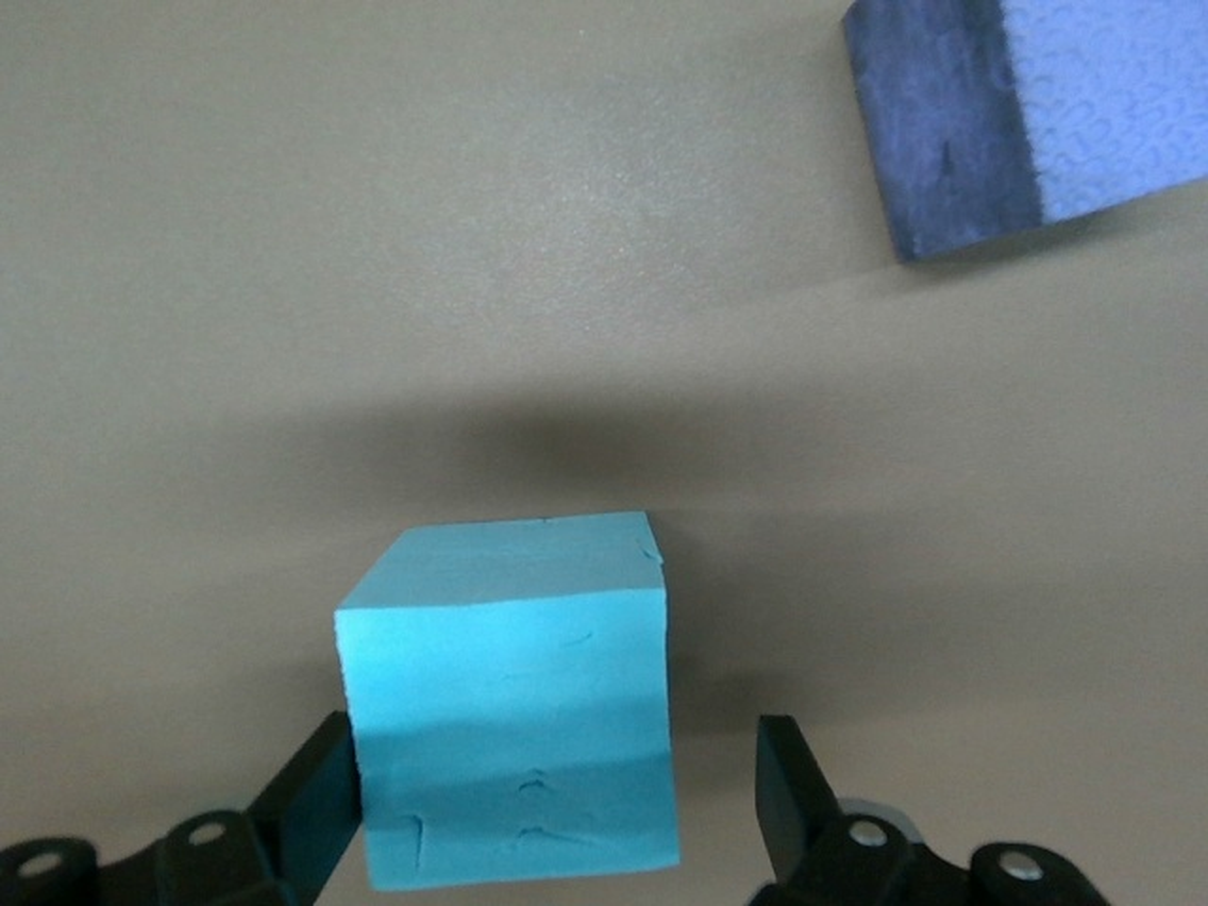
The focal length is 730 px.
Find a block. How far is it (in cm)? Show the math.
Pixel: (501, 646)
Opposite edges: (352, 713), (664, 688)
Size in the image = sqrt((664 - 352)^2 + (713 - 688)^2) = 313 px
Physical size ≈ 5.8 cm
Distance from the camera = focal length * physical size / size in the image = 730 * 5.8 / 313 = 13.5 cm
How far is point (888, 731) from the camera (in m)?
0.204
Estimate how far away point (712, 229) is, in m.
0.180
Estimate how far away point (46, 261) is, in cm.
17.5
